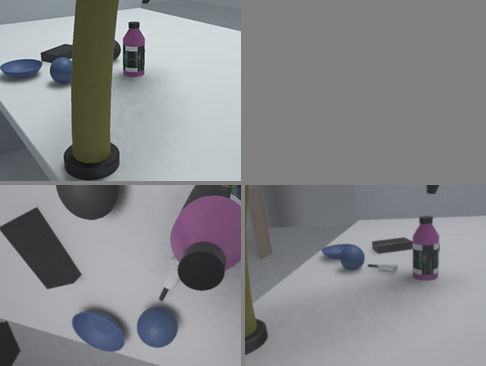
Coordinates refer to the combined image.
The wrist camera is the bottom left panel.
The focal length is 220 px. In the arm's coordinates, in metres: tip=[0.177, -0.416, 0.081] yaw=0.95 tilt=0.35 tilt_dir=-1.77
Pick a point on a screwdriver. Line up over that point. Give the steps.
Screwdriver: at (170, 278)
Where the gripper would land: (182, 237)
Error right in the picture ≈ -0.019 m
Error up in the picture ≈ -0.106 m
Picture right, in the arm's axes = (cos(yaw), sin(yaw)) = (cos(0.95), sin(0.95)) = (0.582, 0.813)
Picture up, in the arm's axes = (-sin(yaw), cos(yaw)) = (-0.813, 0.582)
Move = error right × picture right + error up × picture up = -0.019 × (0.582, 0.813) + (-0.106) × (-0.813, 0.582) = (0.075, -0.077) m
Goal = tip + move = (0.177, -0.416) + (0.075, -0.077) = (0.252, -0.493) m
Distance to move = √(0.075² + (-0.077)²) = 0.107 m
Lined up before the move (within 0.02 m)? 0.107 ≥ 0.02, so no
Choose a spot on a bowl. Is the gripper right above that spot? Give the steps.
Bowl: at (99, 330)
Where the gripper would land: (182, 237)
Error right in the picture ≈ -0.161 m
Error up in the picture ≈ -0.290 m
Picture right, in the arm's axes = (cos(yaw), sin(yaw)) = (cos(0.95), sin(0.95)) = (0.582, 0.813)
Picture up, in the arm's axes = (-sin(yaw), cos(yaw)) = (-0.813, 0.582)
Move = error right × picture right + error up × picture up = -0.161 × (0.582, 0.813) + (-0.290) × (-0.813, 0.582) = (0.142, -0.300) m
Goal = tip + move = (0.177, -0.416) + (0.142, -0.300) = (0.319, -0.716) m
Distance to move = √(0.142² + (-0.300)²) = 0.332 m
Lined up (within 0.02 m)? 0.332 ≥ 0.02, so no
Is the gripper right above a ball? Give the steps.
Ball: at (88, 197)
Where the gripper would land: (182, 237)
Error right in the picture ≈ -0.102 m
Error up in the picture ≈ 0.001 m
Picture right, in the arm's axes = (cos(yaw), sin(yaw)) = (cos(0.95), sin(0.95)) = (0.582, 0.813)
Picture up, in the arm's axes = (-sin(yaw), cos(yaw)) = (-0.813, 0.582)
Move = error right × picture right + error up × picture up = -0.102 × (0.582, 0.813) + 0.001 × (-0.813, 0.582) = (-0.060, -0.082) m
Goal = tip + move = (0.177, -0.416) + (-0.060, -0.082) = (0.117, -0.498) m
Distance to move = √((-0.060)² + (-0.082)²) = 0.102 m
Lined up (within 0.02 m)? 0.102 ≥ 0.02, so no
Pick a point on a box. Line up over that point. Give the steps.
Box: at (41, 249)
Where the gripper would land: (182, 237)
Error right in the picture ≈ -0.218 m
Error up in the picture ≈ -0.097 m
Picture right, in the arm's axes = (cos(yaw), sin(yaw)) = (cos(0.95), sin(0.95)) = (0.582, 0.813)
Picture up, in the arm's axes = (-sin(yaw), cos(yaw)) = (-0.813, 0.582)
Move = error right × picture right + error up × picture up = -0.218 × (0.582, 0.813) + (-0.097) × (-0.813, 0.582) = (-0.048, -0.234) m
Goal = tip + move = (0.177, -0.416) + (-0.048, -0.234) = (0.129, -0.650) m
Distance to move = √((-0.048)² + (-0.234)²) = 0.239 m
Lined up before the move (within 0.02 m)? 0.239 ≥ 0.02, so no
